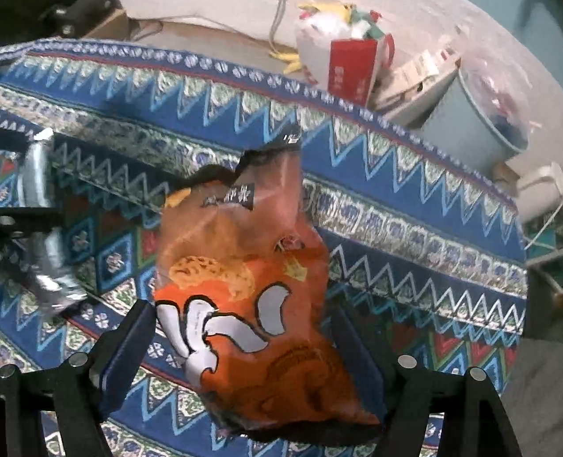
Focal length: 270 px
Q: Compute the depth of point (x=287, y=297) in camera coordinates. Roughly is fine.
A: 4 inches
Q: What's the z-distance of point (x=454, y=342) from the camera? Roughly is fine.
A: 6 inches
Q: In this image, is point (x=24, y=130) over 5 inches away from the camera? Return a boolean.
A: true
